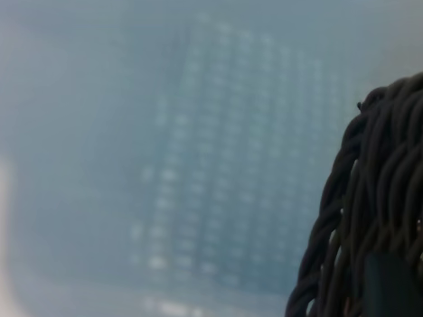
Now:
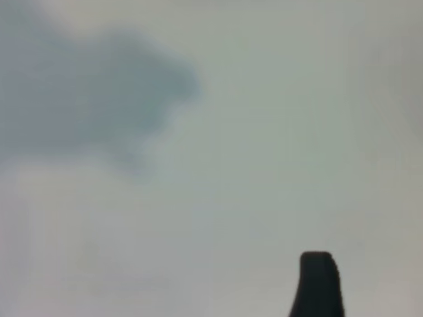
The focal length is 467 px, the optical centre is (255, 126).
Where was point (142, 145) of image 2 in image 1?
out of view
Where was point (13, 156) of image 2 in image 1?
out of view
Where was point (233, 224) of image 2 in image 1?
out of view
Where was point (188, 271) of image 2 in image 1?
out of view
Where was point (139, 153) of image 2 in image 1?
out of view
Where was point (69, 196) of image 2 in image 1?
out of view
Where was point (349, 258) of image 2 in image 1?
out of view
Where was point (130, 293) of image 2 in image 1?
out of view
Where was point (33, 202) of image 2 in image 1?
out of view
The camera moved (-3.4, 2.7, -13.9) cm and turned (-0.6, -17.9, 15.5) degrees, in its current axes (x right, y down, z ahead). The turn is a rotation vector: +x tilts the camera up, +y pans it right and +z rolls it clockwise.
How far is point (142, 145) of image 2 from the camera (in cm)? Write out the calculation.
Match in image 1: out of view, so can't triangulate
Estimated depth ~ 28.6 cm
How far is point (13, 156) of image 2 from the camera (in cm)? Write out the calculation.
Match in image 1: out of view, so can't triangulate
Estimated depth ~ 27.6 cm
